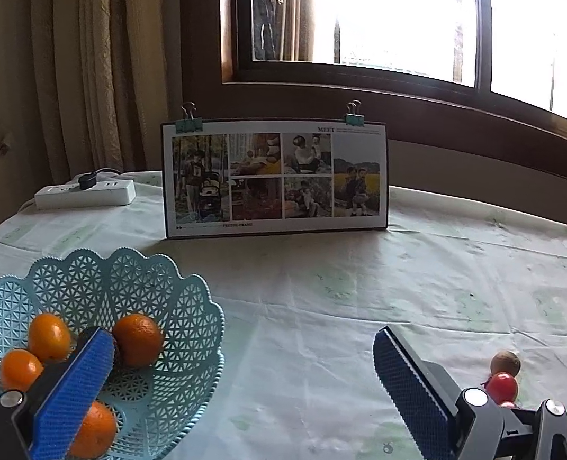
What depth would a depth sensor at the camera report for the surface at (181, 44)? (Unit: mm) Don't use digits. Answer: Seven hundred thirty-three millimetres.
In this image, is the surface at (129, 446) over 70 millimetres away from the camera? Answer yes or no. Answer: Yes.
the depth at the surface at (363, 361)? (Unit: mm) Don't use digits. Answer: Two hundred thirty-four millimetres.
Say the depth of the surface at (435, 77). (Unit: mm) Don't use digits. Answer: Seven hundred eighty-six millimetres.
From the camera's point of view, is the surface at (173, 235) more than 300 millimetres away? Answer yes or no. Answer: Yes.
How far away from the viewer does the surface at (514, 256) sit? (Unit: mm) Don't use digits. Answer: Three hundred eighty-five millimetres.
